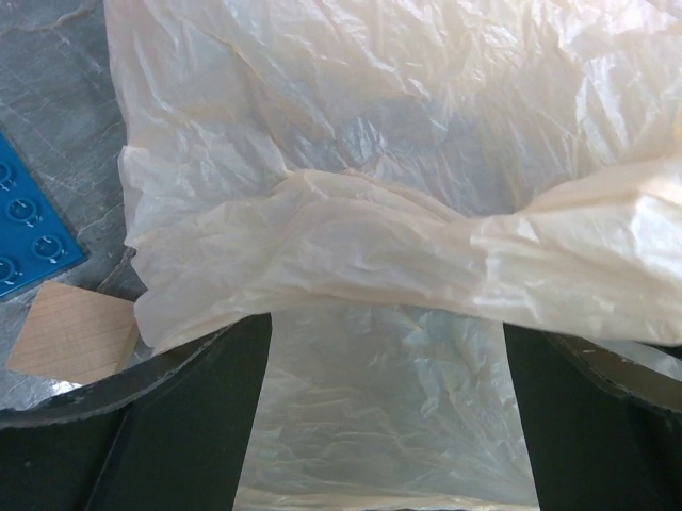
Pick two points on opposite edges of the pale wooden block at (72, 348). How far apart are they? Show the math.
True size ≈ 3.0 cm
Edge pixels: (64, 380), (87, 289)
Size in the image = √((87 − 64)² + (380 − 289)²) = 94 px
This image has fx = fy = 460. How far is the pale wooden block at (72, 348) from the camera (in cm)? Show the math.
Distance from the camera = focal length × true size ÷ size in the image = 460 × 3.0 ÷ 94 = 14.7 cm
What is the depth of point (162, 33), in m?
0.185
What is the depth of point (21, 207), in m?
0.168
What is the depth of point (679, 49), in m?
0.217
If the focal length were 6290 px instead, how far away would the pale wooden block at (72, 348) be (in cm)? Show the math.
Distance from the camera = focal length × true size ÷ size in the image = 6290 × 3.0 ÷ 94 = 200.7 cm
